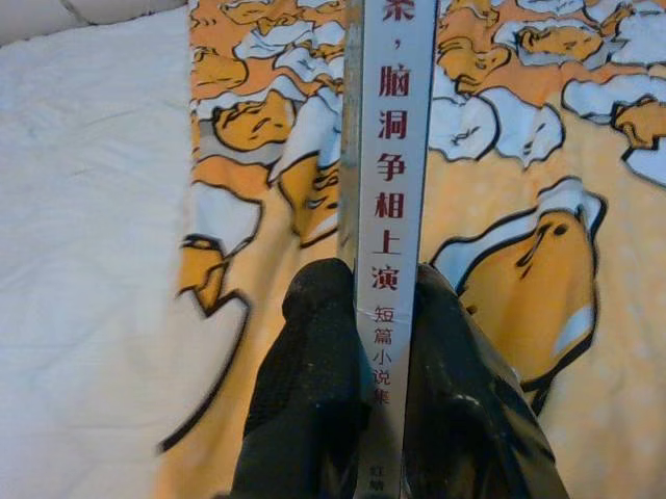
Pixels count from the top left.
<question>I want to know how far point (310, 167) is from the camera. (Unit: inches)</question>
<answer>approximately 15.8 inches</answer>
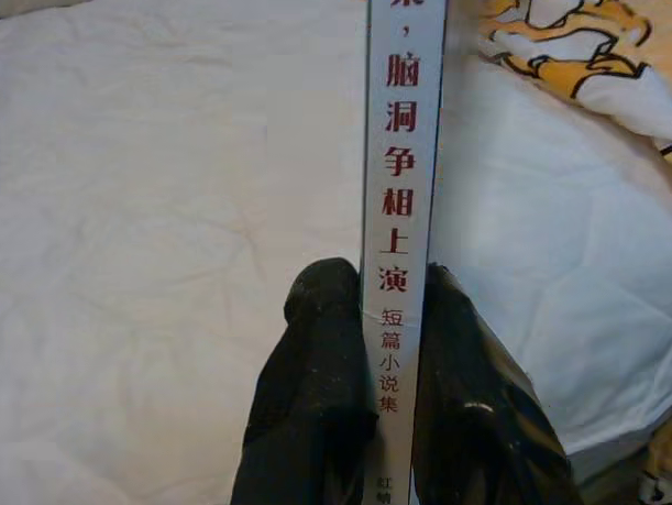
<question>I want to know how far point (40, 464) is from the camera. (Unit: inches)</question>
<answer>approximately 10.9 inches</answer>
